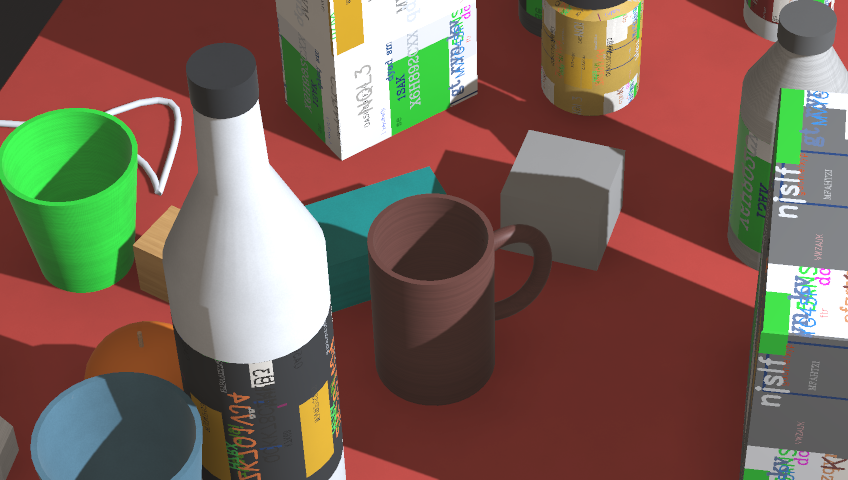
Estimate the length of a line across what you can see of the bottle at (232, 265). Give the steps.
Real size ~ 7.5 cm
Edge pixels: (164, 272), (326, 257)
Size in the image = sqrt((326 - 164)**2 + (272 - 257)**2) = 163 px
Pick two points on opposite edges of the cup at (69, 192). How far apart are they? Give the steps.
Real size ~ 10.4 cm
Edge pixels: (69, 108), (69, 291)
Size in the image = 291 - 108 = 183 px
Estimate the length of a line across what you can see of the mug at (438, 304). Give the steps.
Real size ~ 11.5 cm
Edge pixels: (402, 398), (476, 207)
Size in the image = sqrt((476 - 402)**2 + (398 - 207)**2) = 205 px
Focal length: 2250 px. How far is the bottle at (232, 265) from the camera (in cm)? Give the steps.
Distance from the camera = focal length * real size / size in the image = 2250 * 7.5 / 163 = 103.5 cm
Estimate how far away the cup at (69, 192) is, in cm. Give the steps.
Distance from the camera = focal length * real size / size in the image = 2250 * 10.4 / 183 = 127.9 cm
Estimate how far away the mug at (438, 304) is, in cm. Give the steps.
Distance from the camera = focal length * real size / size in the image = 2250 * 11.5 / 205 = 126.2 cm
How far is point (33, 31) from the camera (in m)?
2.87
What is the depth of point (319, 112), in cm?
134.4
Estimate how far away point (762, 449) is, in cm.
105.0
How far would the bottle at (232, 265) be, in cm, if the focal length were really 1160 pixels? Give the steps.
Distance from the camera = focal length * real size / size in the image = 1160 * 7.5 / 163 = 53.4 cm
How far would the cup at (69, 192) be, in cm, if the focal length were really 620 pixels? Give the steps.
Distance from the camera = focal length * real size / size in the image = 620 * 10.4 / 183 = 35.2 cm
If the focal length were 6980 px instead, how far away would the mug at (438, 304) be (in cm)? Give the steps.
Distance from the camera = focal length * real size / size in the image = 6980 * 11.5 / 205 = 391.6 cm
